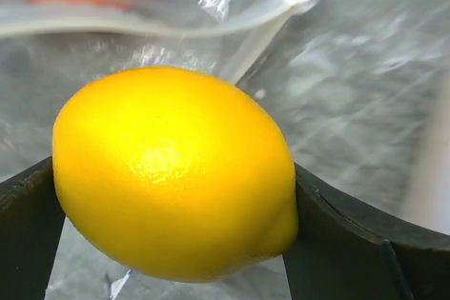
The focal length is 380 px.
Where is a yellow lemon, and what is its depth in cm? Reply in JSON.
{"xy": [175, 169], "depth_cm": 9.9}
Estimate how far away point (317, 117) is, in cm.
21.3
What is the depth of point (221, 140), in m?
0.103
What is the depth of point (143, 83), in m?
0.115
